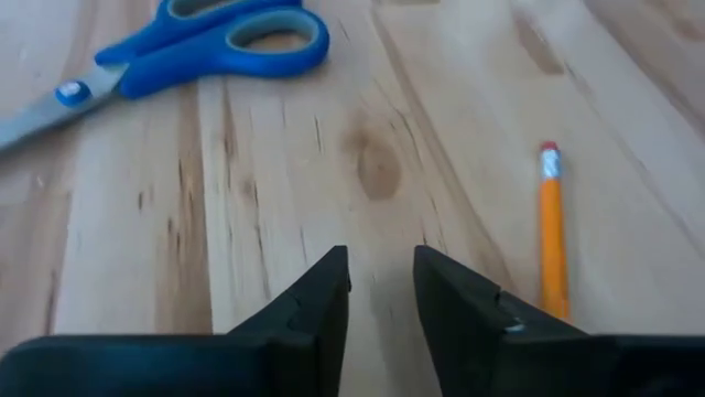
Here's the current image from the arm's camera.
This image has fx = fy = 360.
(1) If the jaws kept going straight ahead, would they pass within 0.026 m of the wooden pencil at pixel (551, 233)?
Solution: No
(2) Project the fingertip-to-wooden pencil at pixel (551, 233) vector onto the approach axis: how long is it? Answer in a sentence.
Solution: Only counting the approach direction, the wooden pencil at pixel (551, 233) is forward of the fingertip plane by 0.023 m.
